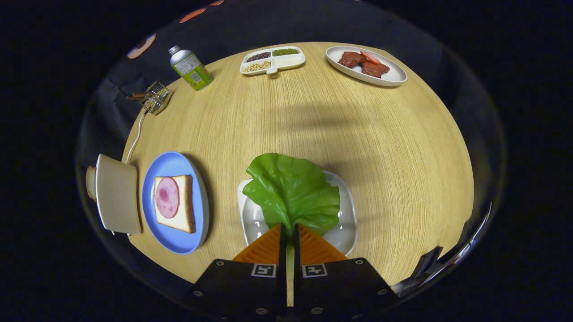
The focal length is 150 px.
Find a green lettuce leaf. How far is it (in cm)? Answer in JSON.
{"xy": [291, 190], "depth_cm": 15.4}
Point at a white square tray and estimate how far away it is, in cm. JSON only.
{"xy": [346, 226], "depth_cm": 15.8}
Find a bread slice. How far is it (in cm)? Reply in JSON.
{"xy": [184, 203], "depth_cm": 18.0}
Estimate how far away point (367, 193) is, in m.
0.172
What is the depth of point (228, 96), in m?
0.261
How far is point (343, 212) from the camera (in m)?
0.163
